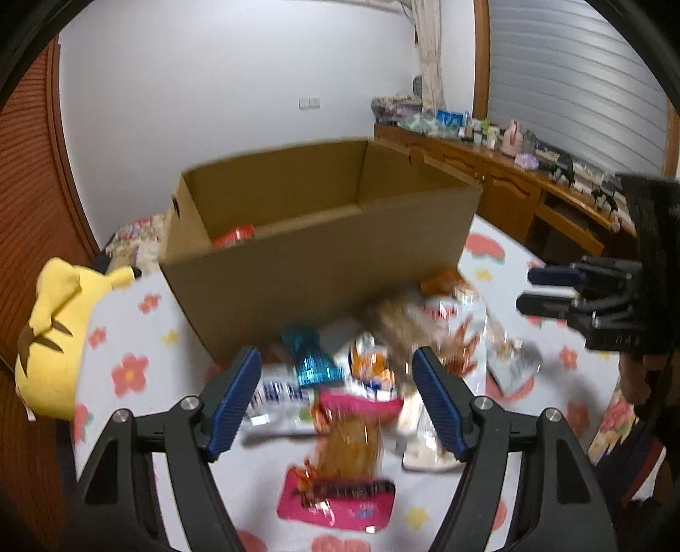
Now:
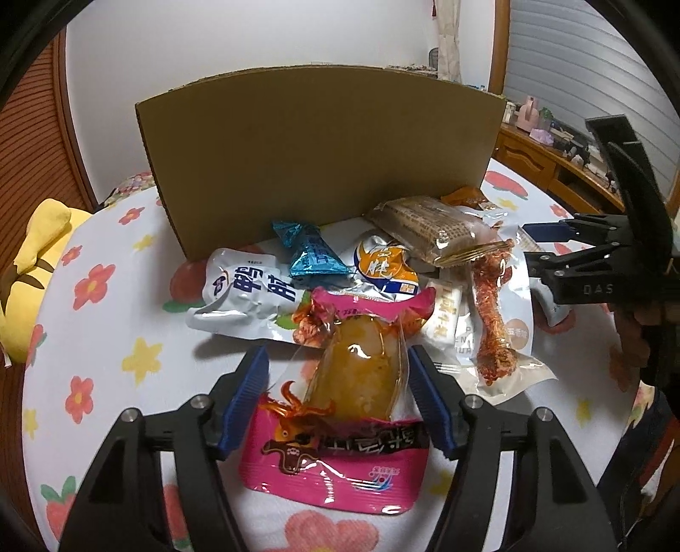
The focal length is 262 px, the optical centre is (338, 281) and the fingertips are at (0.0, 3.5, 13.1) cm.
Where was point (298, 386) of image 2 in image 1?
[313, 458]
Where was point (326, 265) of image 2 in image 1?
[325, 373]
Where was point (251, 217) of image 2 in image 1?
[263, 325]
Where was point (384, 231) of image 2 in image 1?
[372, 330]
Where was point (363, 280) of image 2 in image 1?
[354, 381]
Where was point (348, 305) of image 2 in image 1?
[344, 404]
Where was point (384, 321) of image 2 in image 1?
[368, 419]
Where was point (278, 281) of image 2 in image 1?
[294, 390]
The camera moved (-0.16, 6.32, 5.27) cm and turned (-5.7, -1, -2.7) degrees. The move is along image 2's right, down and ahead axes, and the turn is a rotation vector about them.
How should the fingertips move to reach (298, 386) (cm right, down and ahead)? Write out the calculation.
Match in image 1: (313, 458)
Lens distortion: too large to triangulate
Depth by eye ≈ 11.9 cm
Right of the camera ≈ -2.0 cm
Down from the camera ≈ 5.1 cm
From the fingertips = (right, down, depth) − fingertips = (-2.0, 5.1, 11.9) − (0.0, 3.5, 13.1) = (-2.0, 1.6, -1.2) cm
Between the fingers? maybe
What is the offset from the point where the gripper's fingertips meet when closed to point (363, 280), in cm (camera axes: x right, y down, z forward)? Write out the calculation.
Match in image 1: (354, 381)
Lens distortion: too large to triangulate
Depth by eye ≈ 15.6 cm
Right of the camera = (x − centre x) × depth ÷ focal length = (363 − 338) × 15.6 ÷ 262 = 1.5 cm
Down from the camera = (y − centre y) × depth ÷ focal length = (280 − 281) × 15.6 ÷ 262 = -0.1 cm
From the fingertips = (right, down, depth) − fingertips = (1.5, -0.1, 15.6) − (0.0, 3.5, 13.1) = (1.5, -3.6, 2.5) cm
Between the fingers? no
